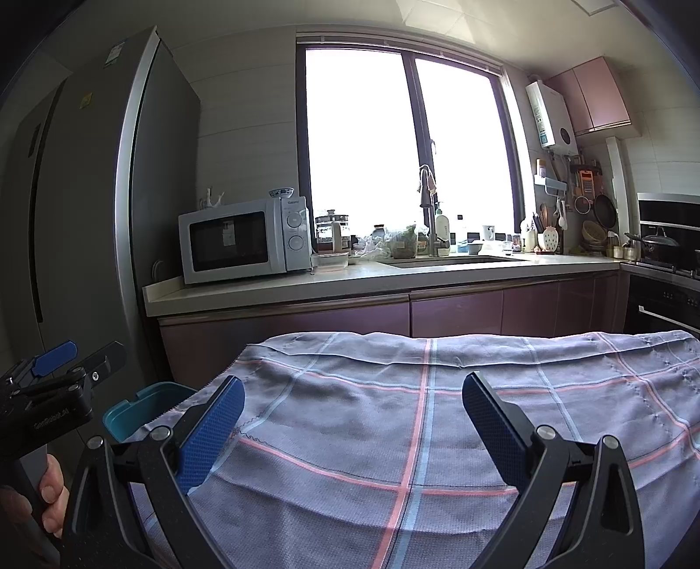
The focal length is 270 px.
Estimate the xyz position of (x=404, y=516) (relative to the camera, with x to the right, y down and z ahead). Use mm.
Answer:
(37, 150, 143)

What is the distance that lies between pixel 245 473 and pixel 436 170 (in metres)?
1.625

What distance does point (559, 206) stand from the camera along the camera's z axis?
4.310 ft

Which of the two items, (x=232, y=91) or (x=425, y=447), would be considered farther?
(x=232, y=91)

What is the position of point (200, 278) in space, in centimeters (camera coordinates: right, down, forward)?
(-51.6, -8.3, 80.4)

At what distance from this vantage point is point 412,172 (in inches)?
53.11

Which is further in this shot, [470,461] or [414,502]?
[470,461]

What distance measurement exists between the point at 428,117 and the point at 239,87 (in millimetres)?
1101

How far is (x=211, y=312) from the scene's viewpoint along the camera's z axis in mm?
643

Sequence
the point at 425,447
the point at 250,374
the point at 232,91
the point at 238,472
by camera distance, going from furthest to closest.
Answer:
the point at 232,91 → the point at 250,374 → the point at 425,447 → the point at 238,472

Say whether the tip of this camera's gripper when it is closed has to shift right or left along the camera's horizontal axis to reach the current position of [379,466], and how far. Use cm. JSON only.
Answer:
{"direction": "right", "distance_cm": 2.2}

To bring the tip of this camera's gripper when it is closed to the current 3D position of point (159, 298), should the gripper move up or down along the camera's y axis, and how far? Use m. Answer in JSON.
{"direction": "up", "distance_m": 0.051}

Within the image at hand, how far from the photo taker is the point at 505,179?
147.9 centimetres

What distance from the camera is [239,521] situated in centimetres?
13.4

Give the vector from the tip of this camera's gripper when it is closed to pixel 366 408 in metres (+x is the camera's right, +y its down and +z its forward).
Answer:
(0.015, 0.080, 0.153)

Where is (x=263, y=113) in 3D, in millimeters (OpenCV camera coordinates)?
(-440, -939, 1030)

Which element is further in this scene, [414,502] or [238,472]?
[238,472]

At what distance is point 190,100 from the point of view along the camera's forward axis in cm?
80.1

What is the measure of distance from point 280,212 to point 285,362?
0.583m

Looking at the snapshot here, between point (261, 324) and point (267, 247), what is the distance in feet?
0.888

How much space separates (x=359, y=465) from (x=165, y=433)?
180mm

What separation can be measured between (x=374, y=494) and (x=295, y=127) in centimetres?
138.7

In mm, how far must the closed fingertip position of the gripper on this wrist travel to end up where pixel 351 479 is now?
119

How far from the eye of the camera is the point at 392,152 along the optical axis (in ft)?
4.295

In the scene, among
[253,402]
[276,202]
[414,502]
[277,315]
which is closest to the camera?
[414,502]

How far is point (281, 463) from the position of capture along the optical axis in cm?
19.7

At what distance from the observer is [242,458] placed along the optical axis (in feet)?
0.657
